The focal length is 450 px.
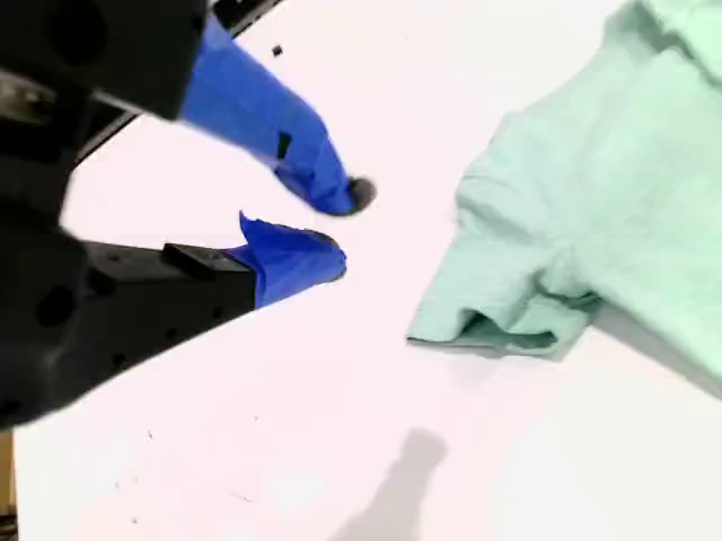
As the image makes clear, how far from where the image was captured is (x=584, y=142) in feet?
0.62

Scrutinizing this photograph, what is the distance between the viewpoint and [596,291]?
0.16 metres

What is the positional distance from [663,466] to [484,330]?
7.1cm

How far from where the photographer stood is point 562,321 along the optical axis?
15.8 cm

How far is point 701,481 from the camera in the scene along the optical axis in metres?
0.12

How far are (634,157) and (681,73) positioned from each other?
1.65 inches

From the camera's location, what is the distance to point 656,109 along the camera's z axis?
0.571 ft

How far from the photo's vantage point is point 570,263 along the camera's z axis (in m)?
0.17

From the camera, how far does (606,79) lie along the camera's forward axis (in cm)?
20.0

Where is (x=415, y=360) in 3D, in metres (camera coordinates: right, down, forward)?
(0.022, 0.036, 0.191)

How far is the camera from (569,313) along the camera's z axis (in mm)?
159

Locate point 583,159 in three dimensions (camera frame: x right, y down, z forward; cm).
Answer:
(9.1, -4.9, 18.4)

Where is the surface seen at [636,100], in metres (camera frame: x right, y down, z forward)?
(0.112, -0.072, 0.181)

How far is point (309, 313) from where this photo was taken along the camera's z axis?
247mm
